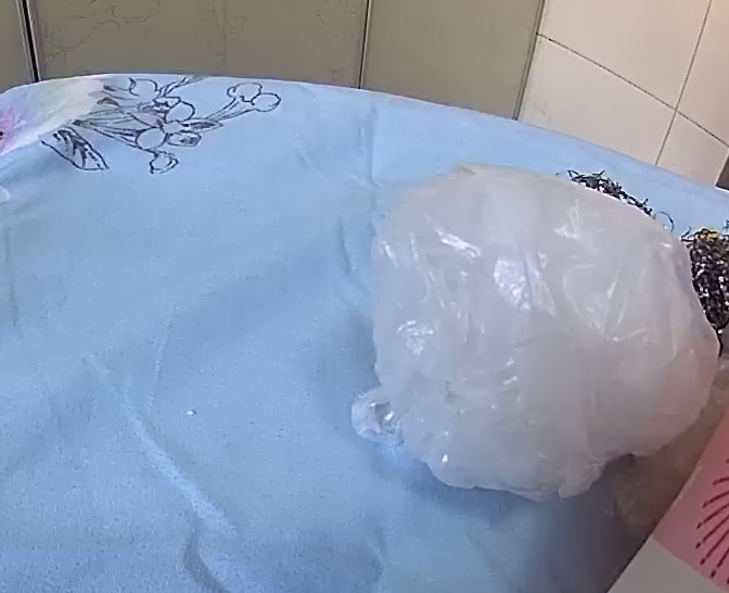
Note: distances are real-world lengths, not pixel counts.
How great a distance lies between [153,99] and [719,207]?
23.1 centimetres

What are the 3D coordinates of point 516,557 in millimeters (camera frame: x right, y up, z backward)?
(34, -52, -132)

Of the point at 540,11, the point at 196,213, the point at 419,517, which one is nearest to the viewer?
the point at 419,517

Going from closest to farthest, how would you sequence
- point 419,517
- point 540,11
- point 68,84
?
point 419,517, point 68,84, point 540,11

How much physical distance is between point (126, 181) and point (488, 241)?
12.8cm

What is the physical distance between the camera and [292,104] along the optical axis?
24.3cm

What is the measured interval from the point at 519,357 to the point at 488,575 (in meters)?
0.045

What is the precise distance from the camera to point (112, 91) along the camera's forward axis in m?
0.233

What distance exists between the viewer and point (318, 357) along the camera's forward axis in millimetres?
162

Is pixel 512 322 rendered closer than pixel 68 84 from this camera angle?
Yes

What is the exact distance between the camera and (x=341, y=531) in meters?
0.127

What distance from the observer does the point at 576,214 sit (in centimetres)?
12.2

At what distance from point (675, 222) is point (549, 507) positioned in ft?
0.504

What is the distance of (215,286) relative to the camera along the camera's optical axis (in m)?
0.174

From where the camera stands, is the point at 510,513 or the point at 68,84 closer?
the point at 510,513

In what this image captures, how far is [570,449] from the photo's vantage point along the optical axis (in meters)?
0.120

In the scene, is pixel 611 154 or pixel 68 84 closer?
pixel 68 84

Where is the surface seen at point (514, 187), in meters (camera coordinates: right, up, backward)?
(0.030, 0.022, -0.129)

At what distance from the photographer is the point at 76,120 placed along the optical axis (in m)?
0.213

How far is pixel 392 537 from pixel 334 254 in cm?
8.8

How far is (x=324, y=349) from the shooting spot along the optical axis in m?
0.164

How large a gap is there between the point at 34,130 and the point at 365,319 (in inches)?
5.27

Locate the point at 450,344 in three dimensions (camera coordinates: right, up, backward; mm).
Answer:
(16, -9, -127)
